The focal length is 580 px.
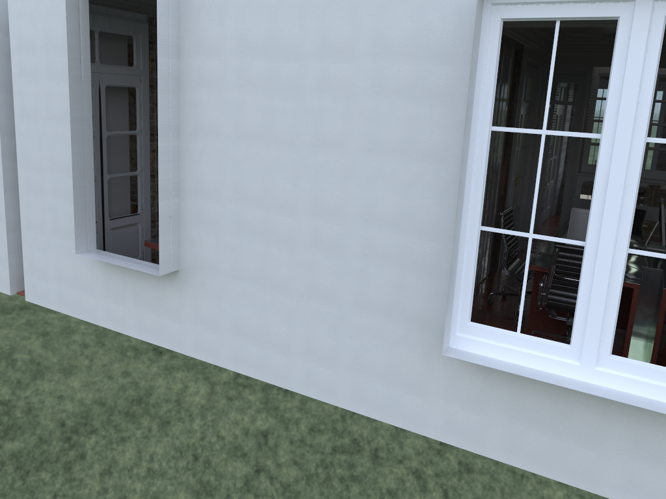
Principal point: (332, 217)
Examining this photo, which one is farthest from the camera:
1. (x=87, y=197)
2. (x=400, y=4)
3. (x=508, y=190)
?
(x=508, y=190)

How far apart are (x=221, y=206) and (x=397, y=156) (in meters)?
1.43

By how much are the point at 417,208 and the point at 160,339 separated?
253cm

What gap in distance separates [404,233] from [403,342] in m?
0.71

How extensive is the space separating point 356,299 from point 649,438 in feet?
5.88

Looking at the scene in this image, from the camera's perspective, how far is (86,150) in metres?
4.72

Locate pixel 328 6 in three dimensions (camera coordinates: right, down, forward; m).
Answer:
(-0.03, -1.29, 3.54)

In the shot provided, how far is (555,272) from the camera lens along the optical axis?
15.4 ft

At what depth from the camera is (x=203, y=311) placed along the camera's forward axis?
4.45 m

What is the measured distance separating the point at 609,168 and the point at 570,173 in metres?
5.70

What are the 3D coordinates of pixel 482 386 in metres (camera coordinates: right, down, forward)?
(0.89, 1.01, 3.43)

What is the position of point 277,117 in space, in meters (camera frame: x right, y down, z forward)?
(-0.37, -0.67, 3.84)

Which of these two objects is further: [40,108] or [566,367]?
[40,108]

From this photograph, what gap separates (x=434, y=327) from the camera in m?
3.52

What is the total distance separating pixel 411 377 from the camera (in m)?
3.66

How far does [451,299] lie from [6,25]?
4.73 meters

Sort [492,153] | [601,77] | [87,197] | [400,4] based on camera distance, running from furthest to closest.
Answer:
[601,77]
[492,153]
[87,197]
[400,4]

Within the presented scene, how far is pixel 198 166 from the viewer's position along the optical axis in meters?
4.25

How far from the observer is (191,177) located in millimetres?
4296

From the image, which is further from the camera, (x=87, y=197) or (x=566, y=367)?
(x=87, y=197)

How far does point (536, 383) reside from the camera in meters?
3.27

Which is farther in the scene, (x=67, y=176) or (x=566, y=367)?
(x=67, y=176)

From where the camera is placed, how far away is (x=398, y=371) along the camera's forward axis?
12.1 feet
